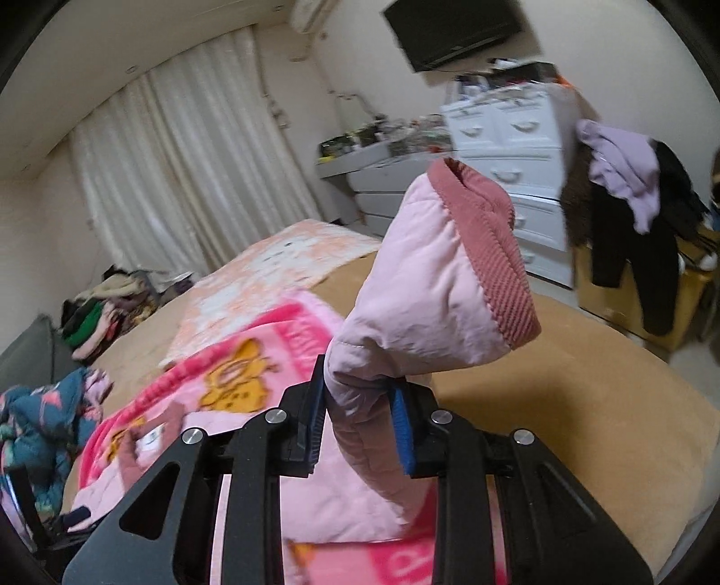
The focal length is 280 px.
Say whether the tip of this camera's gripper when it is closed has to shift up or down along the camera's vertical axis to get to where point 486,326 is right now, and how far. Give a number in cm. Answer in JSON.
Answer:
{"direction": "up", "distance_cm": 2.8}

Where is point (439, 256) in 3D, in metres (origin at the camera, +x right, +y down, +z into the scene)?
(0.024, -0.012, 0.079)

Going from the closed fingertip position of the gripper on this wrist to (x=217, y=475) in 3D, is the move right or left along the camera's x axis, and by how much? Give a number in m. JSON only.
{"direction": "left", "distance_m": 0.041}

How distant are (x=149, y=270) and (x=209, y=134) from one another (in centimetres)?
142.2

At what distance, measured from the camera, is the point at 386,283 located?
8.9 cm

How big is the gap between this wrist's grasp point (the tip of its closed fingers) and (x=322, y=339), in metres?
0.367

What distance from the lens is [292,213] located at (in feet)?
8.566

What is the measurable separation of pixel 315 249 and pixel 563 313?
82.8 centimetres

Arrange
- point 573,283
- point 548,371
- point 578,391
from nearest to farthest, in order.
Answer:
1. point 578,391
2. point 548,371
3. point 573,283

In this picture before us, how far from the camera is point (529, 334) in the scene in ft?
0.210

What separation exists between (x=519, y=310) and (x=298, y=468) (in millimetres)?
72

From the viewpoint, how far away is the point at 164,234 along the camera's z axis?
2.127 meters

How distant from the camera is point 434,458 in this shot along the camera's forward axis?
6.1cm

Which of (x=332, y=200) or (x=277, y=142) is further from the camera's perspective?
(x=332, y=200)

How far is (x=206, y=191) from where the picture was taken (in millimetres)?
2167

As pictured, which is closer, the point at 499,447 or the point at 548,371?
the point at 499,447

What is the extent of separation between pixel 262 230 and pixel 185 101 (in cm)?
161.6

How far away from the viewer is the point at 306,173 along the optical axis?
257.0 centimetres

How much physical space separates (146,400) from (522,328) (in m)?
0.810

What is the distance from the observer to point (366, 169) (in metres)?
1.789

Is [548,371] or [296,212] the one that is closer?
[548,371]

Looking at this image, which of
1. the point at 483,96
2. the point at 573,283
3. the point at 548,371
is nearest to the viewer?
the point at 548,371

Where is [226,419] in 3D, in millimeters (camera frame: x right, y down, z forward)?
(-209, 196, 372)

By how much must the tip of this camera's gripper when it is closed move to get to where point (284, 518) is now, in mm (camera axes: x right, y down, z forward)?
(-71, 172, 61)

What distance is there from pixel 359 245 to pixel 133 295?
216.4 cm

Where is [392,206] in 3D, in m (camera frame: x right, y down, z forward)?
(0.226, -0.593, 1.770)

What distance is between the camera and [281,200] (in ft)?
8.309
